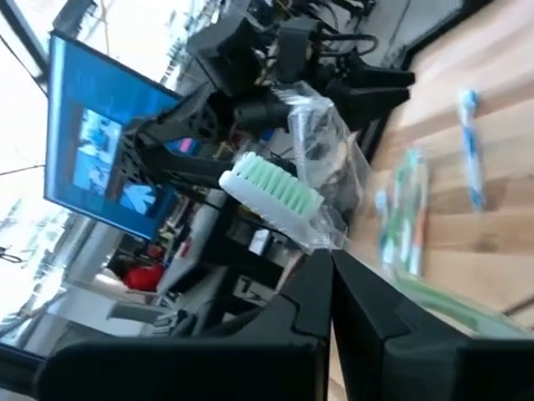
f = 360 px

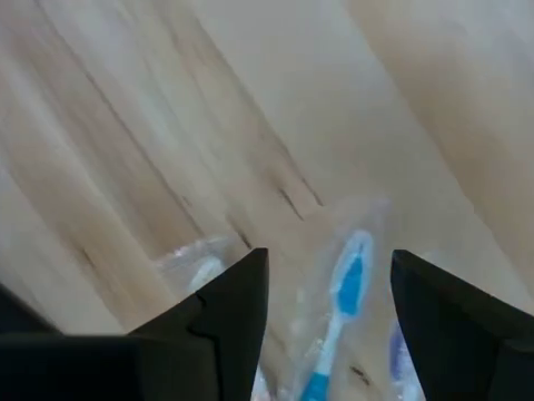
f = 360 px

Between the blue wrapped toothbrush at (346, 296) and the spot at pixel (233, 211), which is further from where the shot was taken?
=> the spot at pixel (233, 211)
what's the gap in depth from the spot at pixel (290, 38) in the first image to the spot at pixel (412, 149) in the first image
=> 0.163 m
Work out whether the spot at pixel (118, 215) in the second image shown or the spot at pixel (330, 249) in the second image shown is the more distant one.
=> the spot at pixel (118, 215) in the second image shown
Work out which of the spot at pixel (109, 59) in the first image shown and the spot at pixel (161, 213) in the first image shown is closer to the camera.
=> the spot at pixel (109, 59) in the first image shown
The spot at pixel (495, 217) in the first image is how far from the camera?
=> 0.325 m
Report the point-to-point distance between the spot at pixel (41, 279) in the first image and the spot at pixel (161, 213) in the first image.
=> 3.530 m
